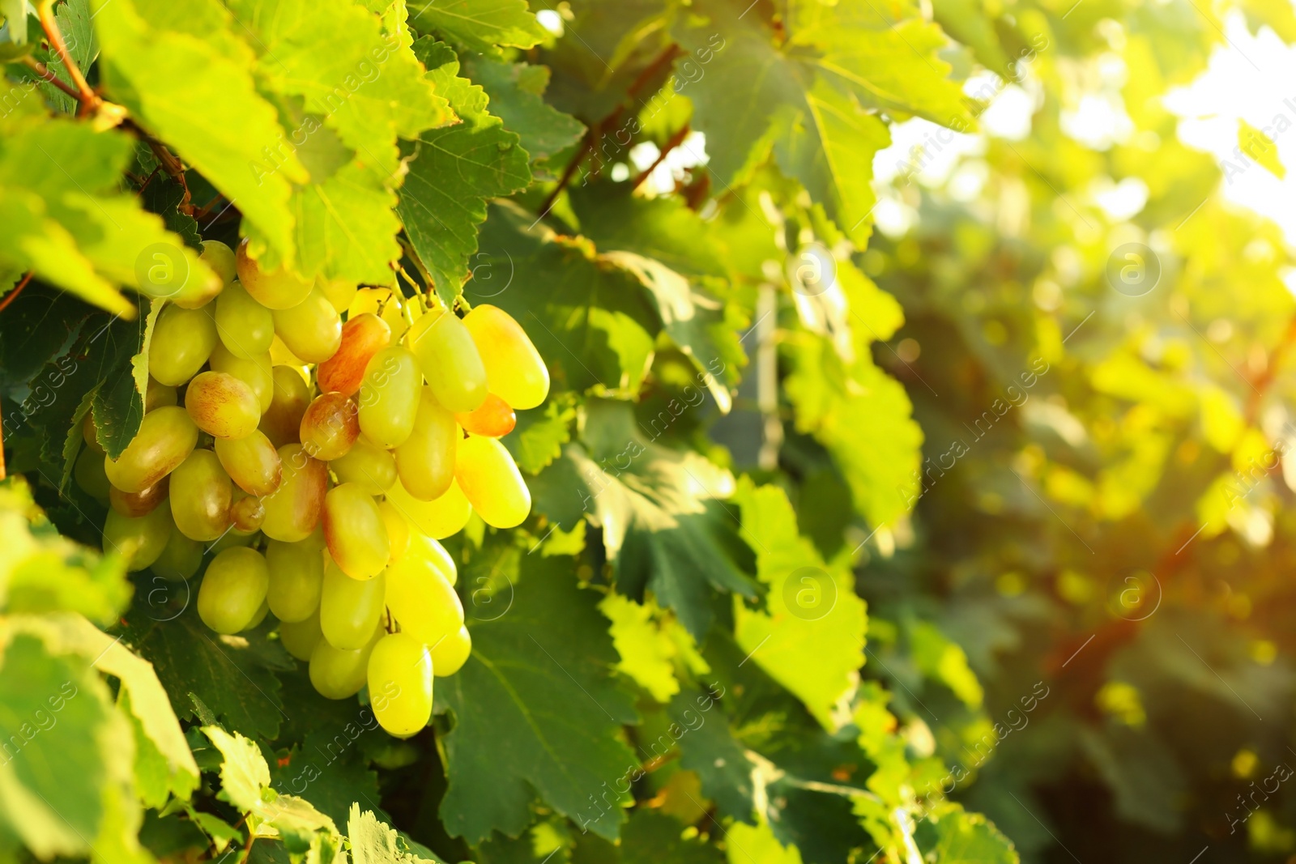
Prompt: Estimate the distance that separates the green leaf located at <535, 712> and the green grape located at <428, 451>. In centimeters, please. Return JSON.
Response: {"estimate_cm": 12.3}

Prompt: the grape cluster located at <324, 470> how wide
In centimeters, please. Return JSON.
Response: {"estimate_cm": 11.3}

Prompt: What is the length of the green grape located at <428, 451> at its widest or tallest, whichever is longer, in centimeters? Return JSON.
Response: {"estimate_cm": 2.6}

